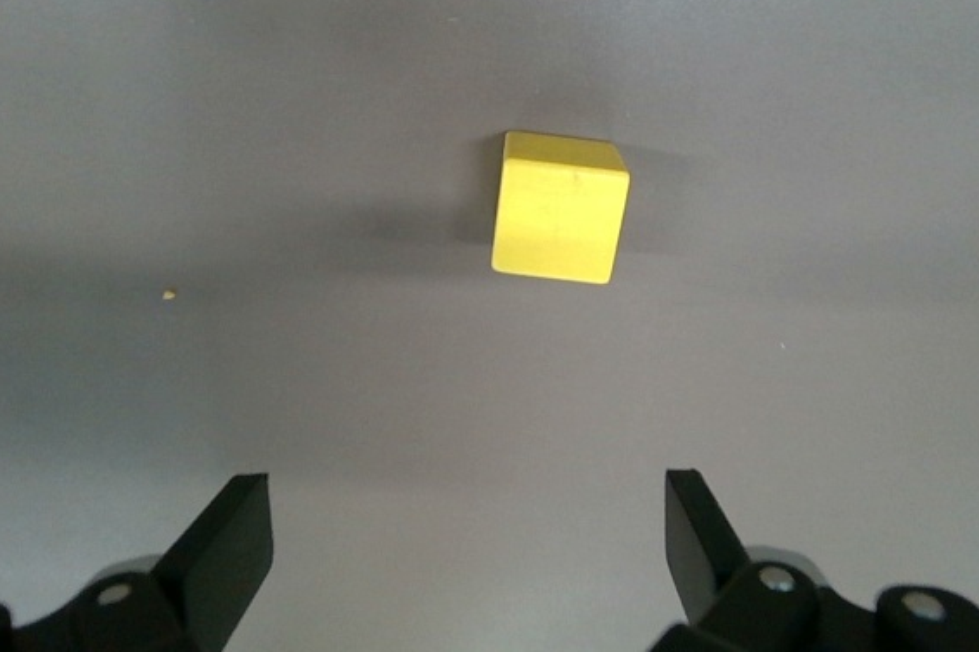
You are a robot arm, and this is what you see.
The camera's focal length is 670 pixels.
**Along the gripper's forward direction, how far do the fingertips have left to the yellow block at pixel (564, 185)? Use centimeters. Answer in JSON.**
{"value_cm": 10.3}

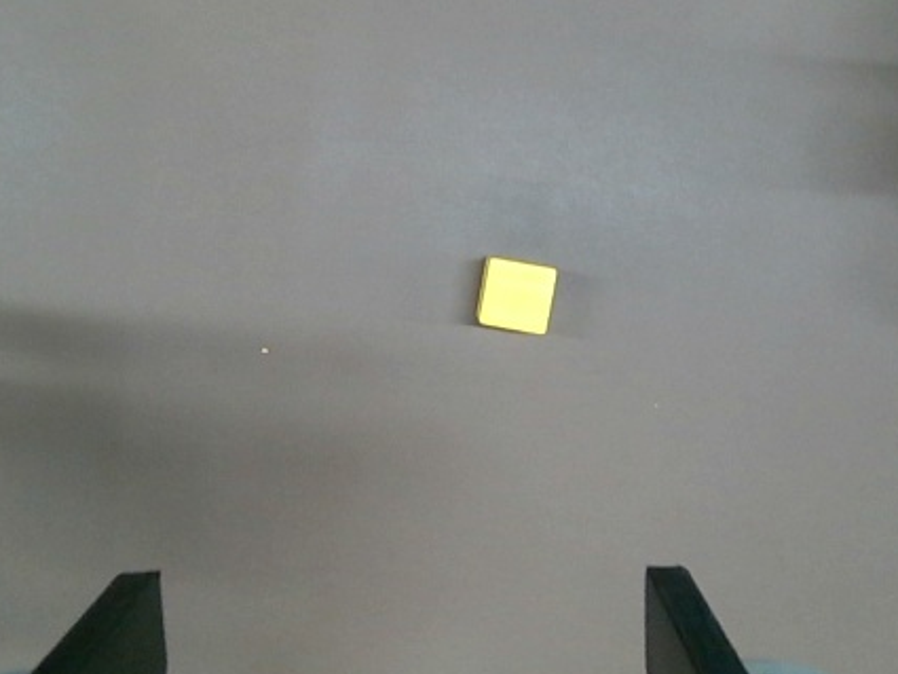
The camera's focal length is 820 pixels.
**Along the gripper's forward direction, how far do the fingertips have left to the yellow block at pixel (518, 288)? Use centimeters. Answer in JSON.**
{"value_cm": 43.3}

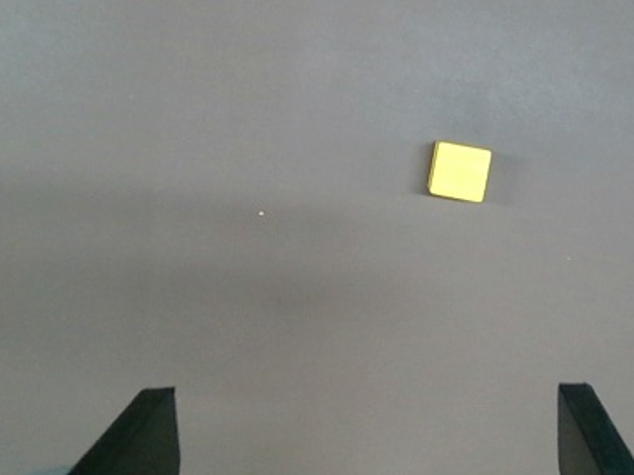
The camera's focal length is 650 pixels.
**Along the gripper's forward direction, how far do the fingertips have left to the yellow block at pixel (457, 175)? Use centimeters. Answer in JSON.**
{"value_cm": 43.5}

